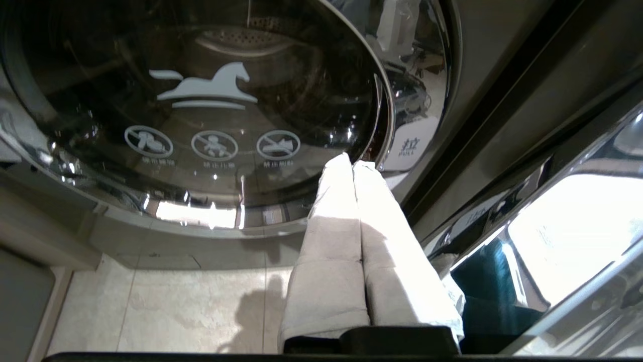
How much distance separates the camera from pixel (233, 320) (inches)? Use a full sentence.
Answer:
Looking through the camera, pixel (233, 320) is about 31.5 in away.
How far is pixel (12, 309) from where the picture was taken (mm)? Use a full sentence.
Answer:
Seen from the camera, pixel (12, 309) lies at a depth of 658 mm.
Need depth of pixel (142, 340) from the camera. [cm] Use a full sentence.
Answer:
Pixel (142, 340) has a depth from the camera of 76.0 cm.
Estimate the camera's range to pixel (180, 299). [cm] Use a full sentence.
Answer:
Pixel (180, 299) lies at roughly 81.2 cm from the camera.
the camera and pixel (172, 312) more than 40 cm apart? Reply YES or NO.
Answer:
YES
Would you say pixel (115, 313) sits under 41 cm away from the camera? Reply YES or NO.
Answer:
NO
